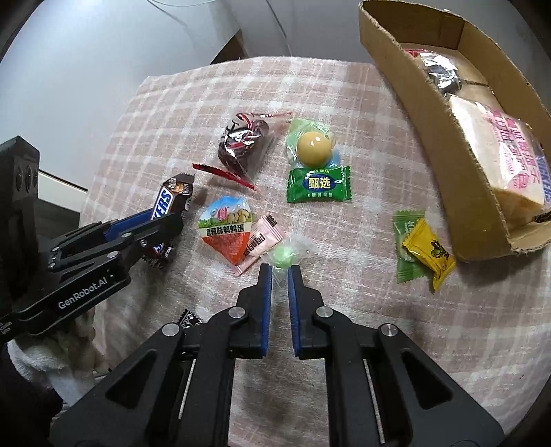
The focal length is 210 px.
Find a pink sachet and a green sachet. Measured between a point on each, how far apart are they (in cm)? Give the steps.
Pink sachet: at (267, 233), depth ~ 15.1 cm
Green sachet: at (307, 185), depth ~ 14.6 cm
Difference in the image plane ~ 4.4 cm
Depth difference = 15.1 - 14.6 = 0.5 cm
Distance = sqrt(difference in the image plane**2 + depth difference**2) = sqrt(4.4**2 + 0.5**2) = 4.4 cm
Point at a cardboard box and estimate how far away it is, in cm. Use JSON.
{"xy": [446, 149], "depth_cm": 9.3}
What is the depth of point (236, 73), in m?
0.206
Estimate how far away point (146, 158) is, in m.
0.214
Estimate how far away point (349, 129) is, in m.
0.154
